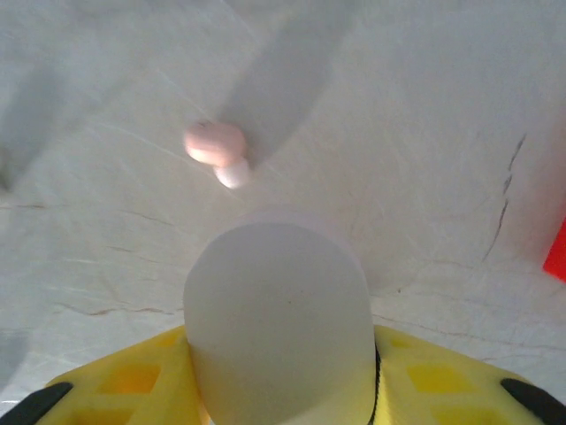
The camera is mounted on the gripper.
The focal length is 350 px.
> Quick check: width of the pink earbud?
Close to 0.016 metres.
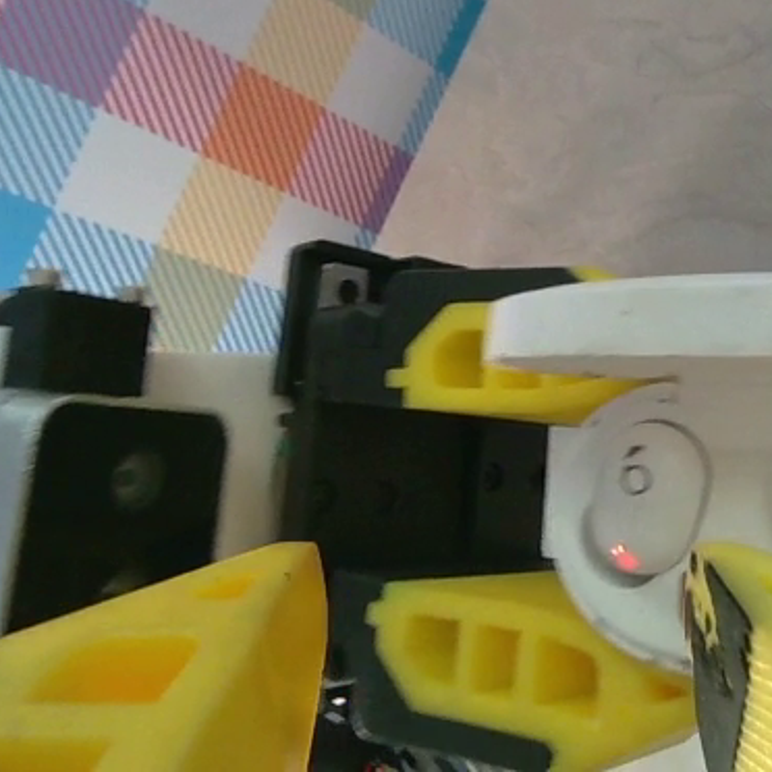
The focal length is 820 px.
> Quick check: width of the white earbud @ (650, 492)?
Close to 0.016 metres.
